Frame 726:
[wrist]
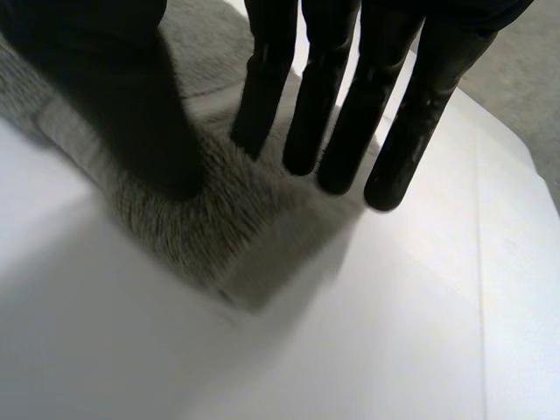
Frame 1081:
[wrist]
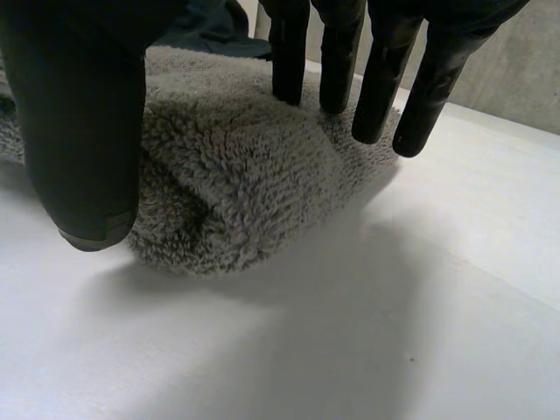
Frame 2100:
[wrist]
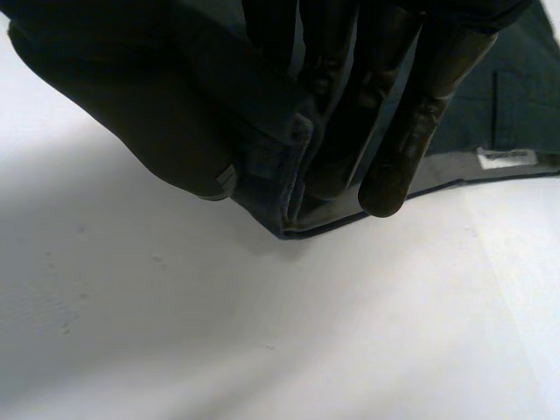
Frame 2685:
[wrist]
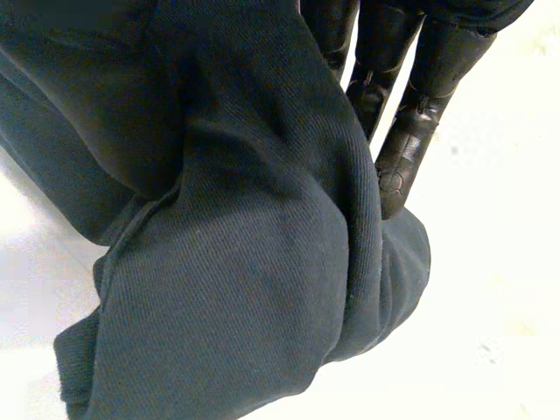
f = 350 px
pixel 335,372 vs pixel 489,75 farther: pixel 489,75
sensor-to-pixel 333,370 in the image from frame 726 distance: 12.9 centimeters
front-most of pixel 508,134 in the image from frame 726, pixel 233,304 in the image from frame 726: pixel 233,304 in the image from frame 726
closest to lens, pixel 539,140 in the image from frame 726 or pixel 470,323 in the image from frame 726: pixel 470,323 in the image from frame 726
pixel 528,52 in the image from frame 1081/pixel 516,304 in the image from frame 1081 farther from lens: pixel 528,52 in the image from frame 1081
